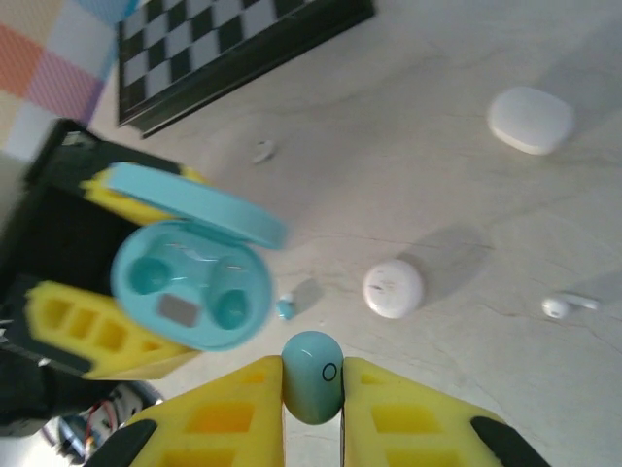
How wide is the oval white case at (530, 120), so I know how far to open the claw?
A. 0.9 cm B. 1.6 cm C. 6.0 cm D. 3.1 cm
C.
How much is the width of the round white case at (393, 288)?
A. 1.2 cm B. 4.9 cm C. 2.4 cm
B.
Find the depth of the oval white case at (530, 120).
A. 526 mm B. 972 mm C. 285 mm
C.
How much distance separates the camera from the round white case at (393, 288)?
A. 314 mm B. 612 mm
A.
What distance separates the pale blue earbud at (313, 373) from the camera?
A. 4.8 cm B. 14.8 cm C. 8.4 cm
C.
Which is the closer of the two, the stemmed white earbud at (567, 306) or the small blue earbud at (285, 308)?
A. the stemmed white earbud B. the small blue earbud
A.
